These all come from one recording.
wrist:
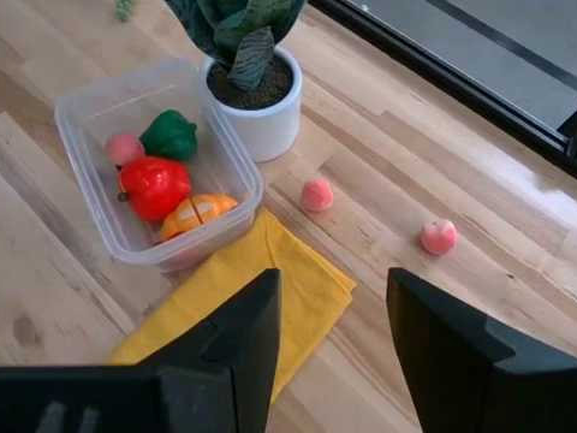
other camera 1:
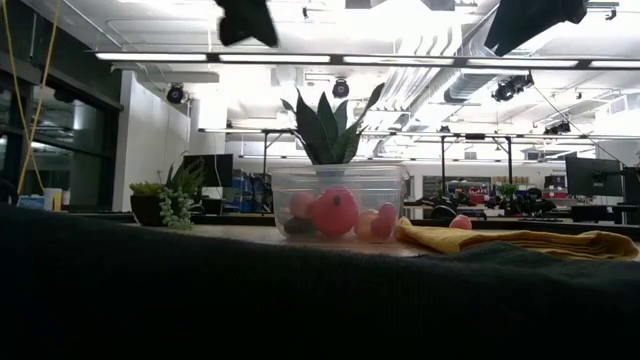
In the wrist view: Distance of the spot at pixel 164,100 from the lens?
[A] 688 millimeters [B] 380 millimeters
B
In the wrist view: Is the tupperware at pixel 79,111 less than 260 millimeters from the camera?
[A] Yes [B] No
B
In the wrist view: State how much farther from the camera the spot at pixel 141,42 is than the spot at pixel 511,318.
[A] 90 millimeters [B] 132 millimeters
B
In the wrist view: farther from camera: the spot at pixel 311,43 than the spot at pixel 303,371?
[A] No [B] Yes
B
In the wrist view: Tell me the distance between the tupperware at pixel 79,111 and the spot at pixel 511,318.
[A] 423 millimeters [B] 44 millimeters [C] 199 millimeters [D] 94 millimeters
A
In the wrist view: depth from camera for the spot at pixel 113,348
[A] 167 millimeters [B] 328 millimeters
B
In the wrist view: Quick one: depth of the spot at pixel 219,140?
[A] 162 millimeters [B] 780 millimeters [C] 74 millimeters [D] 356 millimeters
D
